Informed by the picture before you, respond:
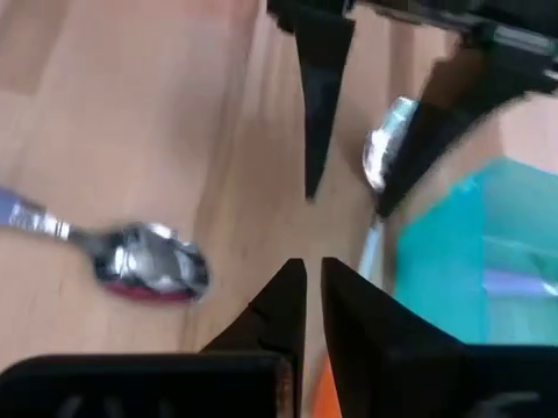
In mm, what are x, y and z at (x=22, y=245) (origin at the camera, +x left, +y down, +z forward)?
(105, 15, 153)

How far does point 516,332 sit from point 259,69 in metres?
0.206

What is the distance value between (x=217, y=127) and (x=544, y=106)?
24.2 centimetres

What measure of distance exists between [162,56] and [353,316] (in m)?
0.176

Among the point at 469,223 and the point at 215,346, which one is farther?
the point at 469,223

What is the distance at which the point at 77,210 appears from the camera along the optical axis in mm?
163

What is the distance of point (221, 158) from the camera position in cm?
18.9

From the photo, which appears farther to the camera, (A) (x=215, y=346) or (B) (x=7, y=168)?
(B) (x=7, y=168)

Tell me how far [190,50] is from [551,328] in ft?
0.847

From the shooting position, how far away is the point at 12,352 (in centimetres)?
14.2

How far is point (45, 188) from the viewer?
161 millimetres

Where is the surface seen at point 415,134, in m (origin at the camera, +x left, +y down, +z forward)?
(-0.057, -0.031, 0.157)

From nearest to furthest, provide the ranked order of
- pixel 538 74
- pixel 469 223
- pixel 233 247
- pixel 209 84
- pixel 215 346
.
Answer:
pixel 215 346 < pixel 538 74 < pixel 469 223 < pixel 233 247 < pixel 209 84

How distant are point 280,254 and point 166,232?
0.179 ft

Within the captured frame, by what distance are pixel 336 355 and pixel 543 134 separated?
0.265m

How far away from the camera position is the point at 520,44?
12.3 centimetres

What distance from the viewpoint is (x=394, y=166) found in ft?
0.546

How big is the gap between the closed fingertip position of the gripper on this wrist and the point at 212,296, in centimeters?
7.5

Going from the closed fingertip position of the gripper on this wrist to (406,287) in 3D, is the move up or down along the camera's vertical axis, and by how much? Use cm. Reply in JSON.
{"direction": "down", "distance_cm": 2.0}

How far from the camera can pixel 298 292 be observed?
0.260 ft

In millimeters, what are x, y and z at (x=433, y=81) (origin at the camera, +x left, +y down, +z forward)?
(-63, -52, 154)

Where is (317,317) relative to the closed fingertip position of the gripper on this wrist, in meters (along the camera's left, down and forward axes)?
(-0.008, 0.033, 0.071)

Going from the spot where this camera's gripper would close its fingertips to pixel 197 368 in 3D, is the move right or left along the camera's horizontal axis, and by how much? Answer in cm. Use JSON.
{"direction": "left", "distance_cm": 1.8}

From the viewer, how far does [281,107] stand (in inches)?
8.16

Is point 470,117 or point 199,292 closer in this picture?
point 470,117

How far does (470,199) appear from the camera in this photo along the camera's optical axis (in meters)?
0.155

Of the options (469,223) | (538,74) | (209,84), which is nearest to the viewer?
(538,74)
